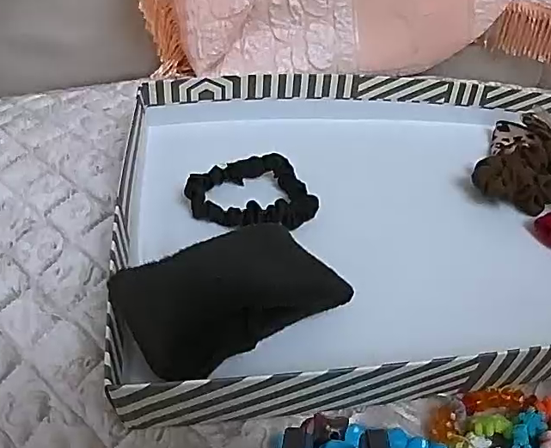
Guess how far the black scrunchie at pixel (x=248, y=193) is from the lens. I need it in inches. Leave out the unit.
12.2

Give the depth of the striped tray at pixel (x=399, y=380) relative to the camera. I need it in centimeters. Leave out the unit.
19.8

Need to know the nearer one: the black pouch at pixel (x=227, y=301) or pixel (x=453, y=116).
black pouch at pixel (x=227, y=301)

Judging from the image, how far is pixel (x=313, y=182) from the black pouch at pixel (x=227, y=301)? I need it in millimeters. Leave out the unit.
136

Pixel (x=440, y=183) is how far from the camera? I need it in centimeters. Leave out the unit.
33.0

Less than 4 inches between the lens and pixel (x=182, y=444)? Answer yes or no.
no

